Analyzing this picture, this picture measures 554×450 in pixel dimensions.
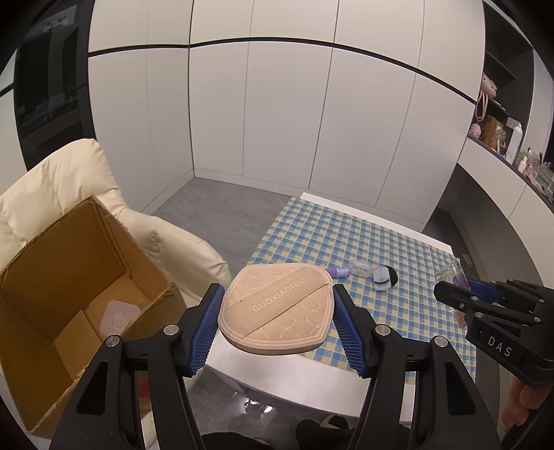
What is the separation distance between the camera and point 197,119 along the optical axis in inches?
49.39

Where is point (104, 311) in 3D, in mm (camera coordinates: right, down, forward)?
(-370, 168, 326)

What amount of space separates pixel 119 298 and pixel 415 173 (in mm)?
1506

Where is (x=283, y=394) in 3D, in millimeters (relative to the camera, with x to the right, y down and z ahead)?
(12, 241, 254)

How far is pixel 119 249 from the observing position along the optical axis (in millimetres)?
345

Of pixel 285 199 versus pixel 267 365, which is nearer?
pixel 267 365

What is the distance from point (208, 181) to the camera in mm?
1538

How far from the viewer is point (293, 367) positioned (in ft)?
0.943

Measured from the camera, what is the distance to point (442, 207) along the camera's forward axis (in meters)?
1.643

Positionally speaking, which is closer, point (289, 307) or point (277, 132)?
point (289, 307)

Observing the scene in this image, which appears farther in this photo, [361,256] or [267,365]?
[361,256]

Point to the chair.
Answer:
(69, 180)

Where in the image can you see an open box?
(62, 277)

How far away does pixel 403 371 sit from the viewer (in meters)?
0.049

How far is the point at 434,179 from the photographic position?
3.445ft

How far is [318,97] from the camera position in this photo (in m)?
0.988

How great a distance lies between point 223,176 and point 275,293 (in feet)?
5.010

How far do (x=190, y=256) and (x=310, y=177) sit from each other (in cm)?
112.6

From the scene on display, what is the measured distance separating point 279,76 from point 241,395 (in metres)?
1.504
